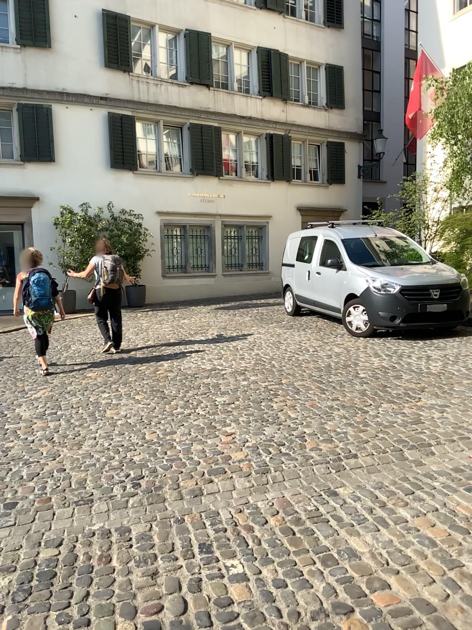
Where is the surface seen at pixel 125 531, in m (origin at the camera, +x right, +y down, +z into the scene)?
(-0.60, 1.17, 2.82)

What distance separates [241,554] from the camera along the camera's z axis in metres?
2.54

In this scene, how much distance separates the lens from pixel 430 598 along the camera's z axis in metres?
2.14

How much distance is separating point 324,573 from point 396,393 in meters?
2.84

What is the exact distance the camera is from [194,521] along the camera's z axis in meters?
2.88

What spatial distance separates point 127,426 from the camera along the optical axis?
4492 millimetres

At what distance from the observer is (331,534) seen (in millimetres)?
2656

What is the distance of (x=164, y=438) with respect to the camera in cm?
416

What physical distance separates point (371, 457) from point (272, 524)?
109cm

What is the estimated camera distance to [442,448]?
3.71 meters

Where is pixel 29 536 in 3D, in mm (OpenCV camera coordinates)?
(-1118, 1202, 2826)

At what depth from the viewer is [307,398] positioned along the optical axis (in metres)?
4.91

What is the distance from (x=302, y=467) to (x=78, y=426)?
6.96 feet

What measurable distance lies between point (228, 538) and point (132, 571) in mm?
502

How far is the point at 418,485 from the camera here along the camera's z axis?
316 centimetres

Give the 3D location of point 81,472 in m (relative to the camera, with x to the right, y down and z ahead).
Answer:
(-1.08, 1.10, 3.63)
